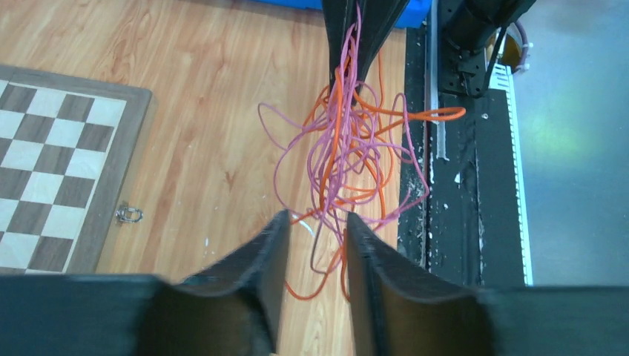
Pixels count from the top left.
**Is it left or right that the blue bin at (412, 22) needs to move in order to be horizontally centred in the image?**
left

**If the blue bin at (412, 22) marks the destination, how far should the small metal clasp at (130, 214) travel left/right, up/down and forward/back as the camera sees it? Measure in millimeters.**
333 right, 262 up, 114 forward

